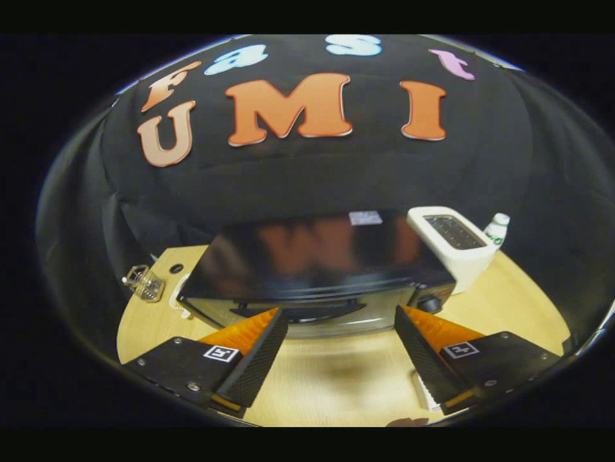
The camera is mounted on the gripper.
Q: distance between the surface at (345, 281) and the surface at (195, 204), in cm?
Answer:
74 centimeters
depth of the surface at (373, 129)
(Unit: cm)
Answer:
55 centimeters
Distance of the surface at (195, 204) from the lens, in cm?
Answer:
75 centimeters
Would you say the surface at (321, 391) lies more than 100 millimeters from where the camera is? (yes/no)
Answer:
yes
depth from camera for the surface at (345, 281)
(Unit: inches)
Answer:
9 inches
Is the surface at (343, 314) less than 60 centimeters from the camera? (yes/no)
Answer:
yes
